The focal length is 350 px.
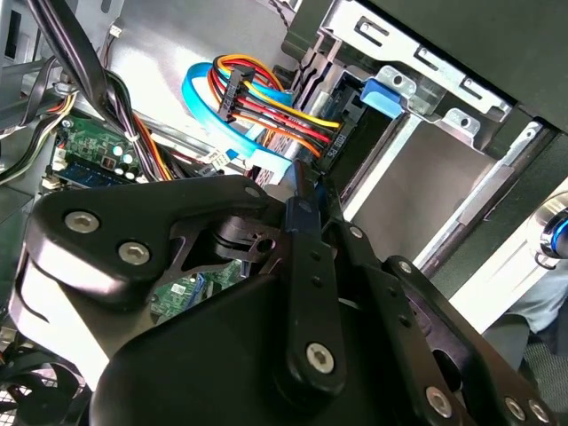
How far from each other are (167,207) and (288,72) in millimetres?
203

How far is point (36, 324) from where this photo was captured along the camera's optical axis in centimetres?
7.6

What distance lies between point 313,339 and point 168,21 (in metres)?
0.273

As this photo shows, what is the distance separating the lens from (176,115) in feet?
0.971

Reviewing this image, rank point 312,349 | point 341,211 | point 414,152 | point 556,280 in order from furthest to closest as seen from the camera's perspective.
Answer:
point 556,280 → point 414,152 → point 341,211 → point 312,349

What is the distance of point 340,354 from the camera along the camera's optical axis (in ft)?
0.219

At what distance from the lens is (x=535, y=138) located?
14.2 cm

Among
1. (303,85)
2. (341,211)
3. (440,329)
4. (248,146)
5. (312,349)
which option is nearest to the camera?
(312,349)

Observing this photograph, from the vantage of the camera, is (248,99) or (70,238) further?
(248,99)

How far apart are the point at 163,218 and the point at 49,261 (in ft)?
0.080

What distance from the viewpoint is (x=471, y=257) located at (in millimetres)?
163

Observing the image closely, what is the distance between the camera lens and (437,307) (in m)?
0.103

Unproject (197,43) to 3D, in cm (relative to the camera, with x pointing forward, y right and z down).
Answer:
(27.0, -6.6, -12.9)

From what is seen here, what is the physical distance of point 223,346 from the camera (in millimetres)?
67

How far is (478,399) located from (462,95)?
0.345 feet

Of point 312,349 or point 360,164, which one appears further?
point 360,164

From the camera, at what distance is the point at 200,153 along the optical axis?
310mm

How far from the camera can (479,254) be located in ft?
0.532

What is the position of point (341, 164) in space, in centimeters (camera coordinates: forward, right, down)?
(16.2, 2.7, -2.1)

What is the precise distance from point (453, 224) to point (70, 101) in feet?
0.880

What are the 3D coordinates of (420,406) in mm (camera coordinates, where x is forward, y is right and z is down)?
(62, 25, 35)

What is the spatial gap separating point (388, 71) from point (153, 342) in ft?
0.410

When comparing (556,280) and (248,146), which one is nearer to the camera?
(248,146)
